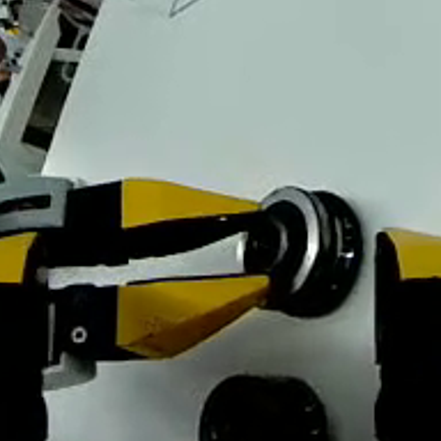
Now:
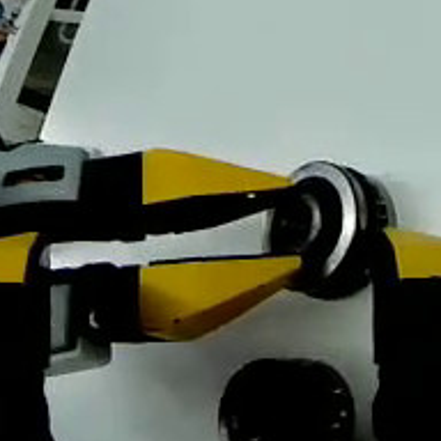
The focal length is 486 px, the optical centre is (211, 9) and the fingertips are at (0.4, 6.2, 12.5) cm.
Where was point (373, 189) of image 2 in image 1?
[339, 211]
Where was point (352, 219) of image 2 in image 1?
[316, 241]
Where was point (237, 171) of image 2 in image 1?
[210, 196]
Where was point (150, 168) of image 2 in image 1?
[129, 196]
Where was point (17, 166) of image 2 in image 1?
[8, 196]
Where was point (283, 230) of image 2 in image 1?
[255, 251]
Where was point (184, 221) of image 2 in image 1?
[162, 245]
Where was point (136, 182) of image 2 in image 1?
[116, 208]
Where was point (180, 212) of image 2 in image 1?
[157, 236]
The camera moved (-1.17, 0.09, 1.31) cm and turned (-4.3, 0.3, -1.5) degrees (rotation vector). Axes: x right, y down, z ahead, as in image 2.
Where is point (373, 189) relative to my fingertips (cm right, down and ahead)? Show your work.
In image 1: (339, 211)
Lens distortion: too large to triangulate
Estimated depth ≈ 13.1 cm
Right of the camera ≈ 4.8 cm
Down from the camera ≈ 5.3 cm
Offset = (right, down, depth) − fingertips = (4.8, 5.3, 13.1) − (0.4, 6.2, 12.5) = (4.4, -0.9, 0.6) cm
Would closing now pinch that exact spot? maybe
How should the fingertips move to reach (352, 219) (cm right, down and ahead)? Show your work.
In image 1: (316, 241)
Lens distortion: too large to triangulate
Estimated depth ≈ 12.3 cm
Right of the camera ≈ 3.9 cm
Down from the camera ≈ 5.9 cm
Offset = (right, down, depth) − fingertips = (3.9, 5.9, 12.3) − (0.4, 6.2, 12.5) = (3.5, -0.3, -0.2) cm
Would closing now pinch that exact spot? maybe
